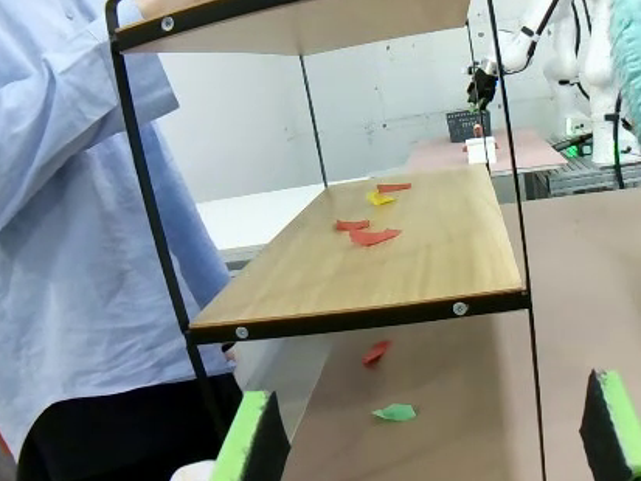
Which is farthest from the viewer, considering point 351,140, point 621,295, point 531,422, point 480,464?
point 351,140

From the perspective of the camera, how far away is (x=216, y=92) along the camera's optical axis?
260.8cm

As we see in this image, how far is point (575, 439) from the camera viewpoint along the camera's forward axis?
380 millimetres

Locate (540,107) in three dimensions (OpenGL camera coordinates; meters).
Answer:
(1.358, 0.828, -3.238)

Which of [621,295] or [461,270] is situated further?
[621,295]

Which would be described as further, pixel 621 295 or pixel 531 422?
pixel 621 295

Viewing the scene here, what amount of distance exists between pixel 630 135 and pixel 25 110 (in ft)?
6.656

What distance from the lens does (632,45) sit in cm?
47.5

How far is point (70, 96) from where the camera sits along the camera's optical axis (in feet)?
1.199

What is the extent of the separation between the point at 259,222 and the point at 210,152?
125.2 cm

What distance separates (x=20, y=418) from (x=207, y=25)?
390 mm

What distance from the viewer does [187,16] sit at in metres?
0.279

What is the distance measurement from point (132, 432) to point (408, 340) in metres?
0.308

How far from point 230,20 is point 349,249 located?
199 millimetres

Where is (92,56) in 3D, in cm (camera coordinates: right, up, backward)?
(-16.6, 12.9, -36.6)

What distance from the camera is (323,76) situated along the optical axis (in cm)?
356.9

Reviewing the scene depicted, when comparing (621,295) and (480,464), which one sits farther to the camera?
(621,295)

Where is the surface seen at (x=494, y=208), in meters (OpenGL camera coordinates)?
(0.143, 0.026, -0.447)

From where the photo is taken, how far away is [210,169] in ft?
8.086

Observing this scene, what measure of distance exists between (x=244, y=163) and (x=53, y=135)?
8.189 ft

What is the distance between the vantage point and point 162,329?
51.0 cm

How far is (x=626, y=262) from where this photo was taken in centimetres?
66.3

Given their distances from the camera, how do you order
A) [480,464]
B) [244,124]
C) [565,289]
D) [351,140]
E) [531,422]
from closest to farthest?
[480,464] < [531,422] < [565,289] < [244,124] < [351,140]
